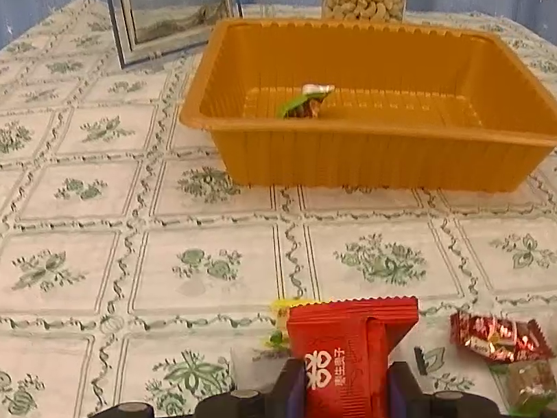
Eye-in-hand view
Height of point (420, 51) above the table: 1.7 inches
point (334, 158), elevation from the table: 1.0 inches
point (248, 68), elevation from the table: 0.8 inches
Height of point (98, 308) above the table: 0.0 inches
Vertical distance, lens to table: 7.9 inches
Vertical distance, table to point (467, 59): 1.6 inches
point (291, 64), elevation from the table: 1.0 inches
